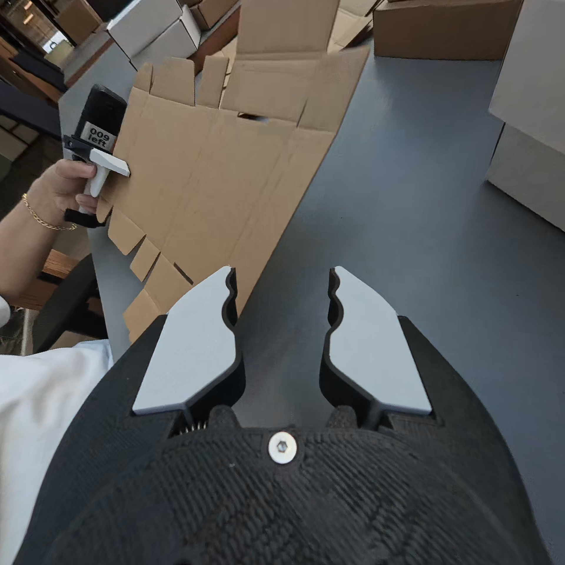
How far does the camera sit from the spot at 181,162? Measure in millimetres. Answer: 229 millimetres
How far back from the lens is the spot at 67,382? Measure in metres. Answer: 0.273 metres
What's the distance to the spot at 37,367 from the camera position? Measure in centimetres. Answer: 27.3 centimetres
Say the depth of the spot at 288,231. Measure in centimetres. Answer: 24.2 centimetres
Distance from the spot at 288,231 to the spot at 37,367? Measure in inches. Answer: 12.8 inches
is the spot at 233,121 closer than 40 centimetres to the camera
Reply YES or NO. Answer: YES
